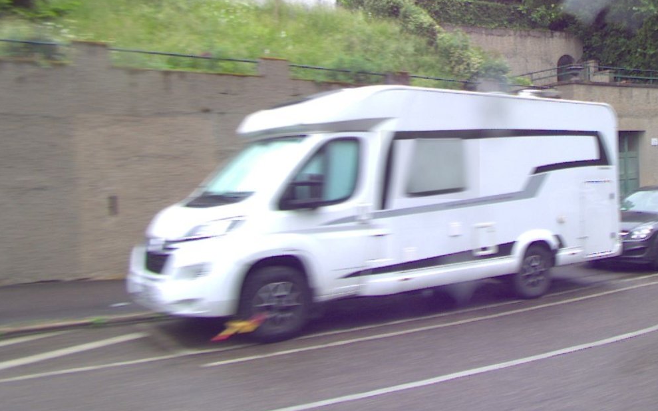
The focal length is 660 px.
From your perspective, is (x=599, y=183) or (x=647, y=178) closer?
(x=599, y=183)

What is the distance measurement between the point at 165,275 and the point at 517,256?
172 inches

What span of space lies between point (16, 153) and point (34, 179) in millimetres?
411

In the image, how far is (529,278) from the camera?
28.2ft

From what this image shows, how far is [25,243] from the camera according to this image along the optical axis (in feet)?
33.7

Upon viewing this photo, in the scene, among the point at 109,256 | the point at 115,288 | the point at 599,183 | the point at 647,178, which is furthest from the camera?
the point at 647,178

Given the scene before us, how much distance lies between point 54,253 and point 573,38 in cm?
2228

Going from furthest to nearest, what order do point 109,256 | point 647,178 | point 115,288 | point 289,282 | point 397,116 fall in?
point 647,178
point 109,256
point 115,288
point 397,116
point 289,282

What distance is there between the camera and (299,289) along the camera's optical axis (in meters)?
6.99

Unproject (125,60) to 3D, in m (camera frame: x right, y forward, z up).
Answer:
(-3.71, 13.11, 2.63)

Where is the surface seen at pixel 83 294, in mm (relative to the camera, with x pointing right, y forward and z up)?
(-3180, 9523, -1118)

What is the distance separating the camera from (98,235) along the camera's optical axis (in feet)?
34.9

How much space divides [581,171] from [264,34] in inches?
406

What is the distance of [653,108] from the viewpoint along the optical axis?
18.4 metres

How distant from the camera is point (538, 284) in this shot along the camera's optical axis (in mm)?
8692

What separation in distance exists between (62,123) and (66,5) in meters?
5.32

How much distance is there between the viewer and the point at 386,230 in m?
7.35

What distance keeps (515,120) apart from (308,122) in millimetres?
2976

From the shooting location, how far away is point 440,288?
299 inches

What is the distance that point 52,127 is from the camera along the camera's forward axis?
10.5 metres

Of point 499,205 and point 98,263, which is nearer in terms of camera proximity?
point 499,205

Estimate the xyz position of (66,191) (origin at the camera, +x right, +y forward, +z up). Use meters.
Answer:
(-3.76, 10.53, 0.21)

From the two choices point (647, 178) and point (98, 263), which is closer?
point (98, 263)
